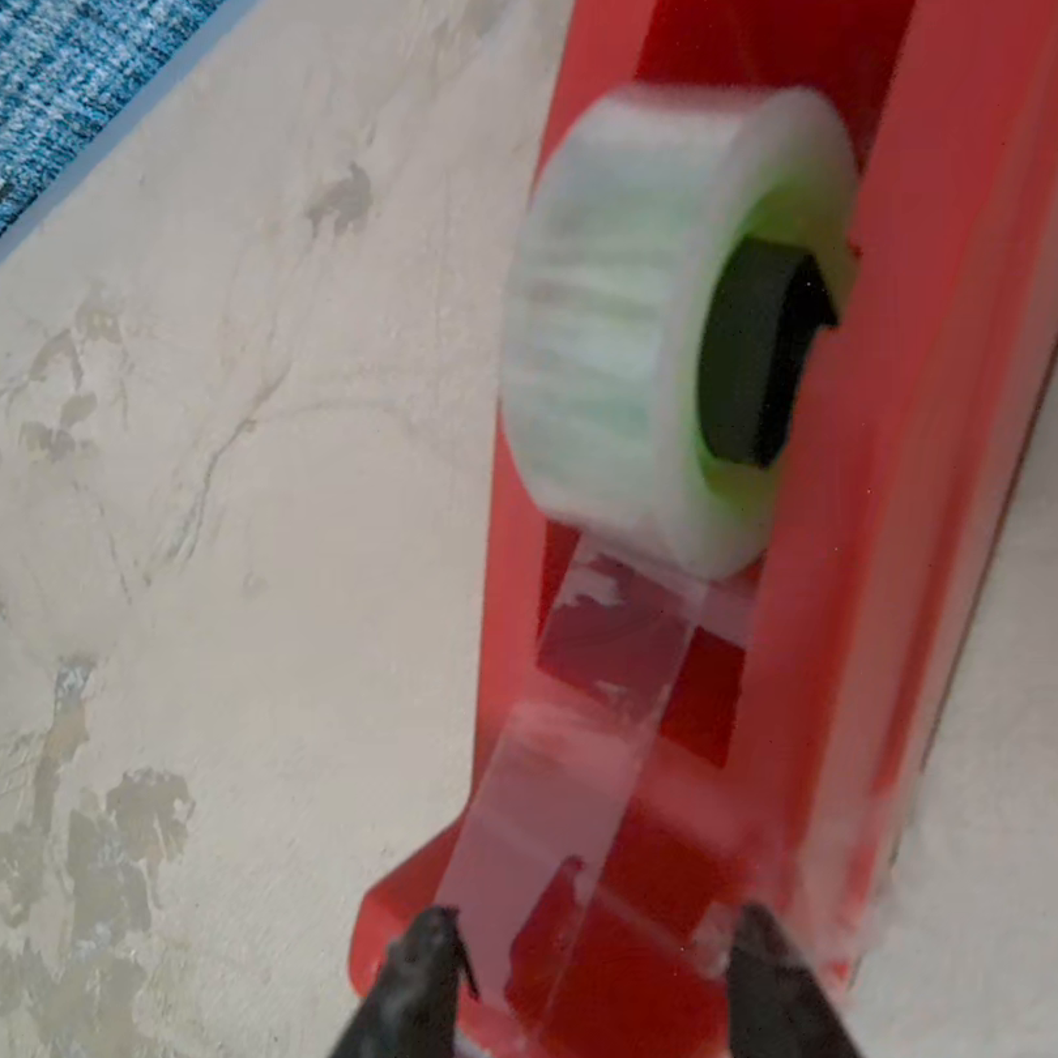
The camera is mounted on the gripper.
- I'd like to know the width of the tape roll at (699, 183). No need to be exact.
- About 0.03 m across.
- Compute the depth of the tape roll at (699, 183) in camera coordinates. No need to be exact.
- Approximately 0.08 m.
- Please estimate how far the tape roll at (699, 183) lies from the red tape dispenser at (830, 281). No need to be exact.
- I'd say 0.02 m.
